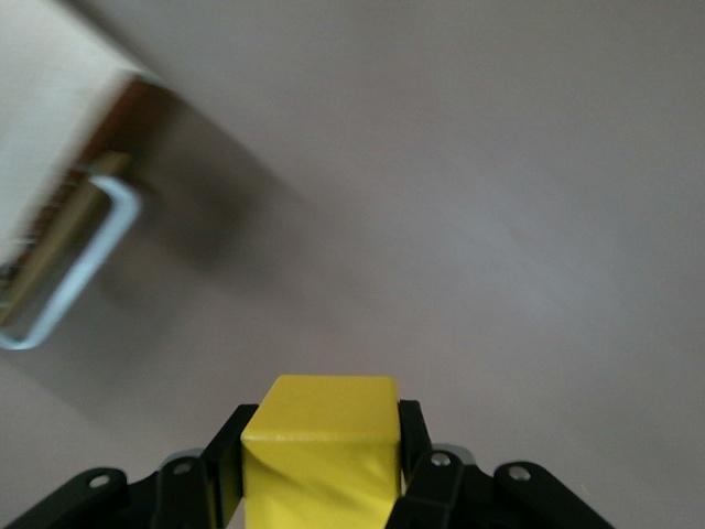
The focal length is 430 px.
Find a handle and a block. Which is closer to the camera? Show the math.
Handle: at (126, 203), depth ≈ 34.0 cm
Block: at (322, 440), depth ≈ 12.4 cm
Compare the depths: 12.4 < 34.0
Closer to the camera: block
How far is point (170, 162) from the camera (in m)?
0.426
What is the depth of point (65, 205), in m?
0.341
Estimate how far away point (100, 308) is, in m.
0.452
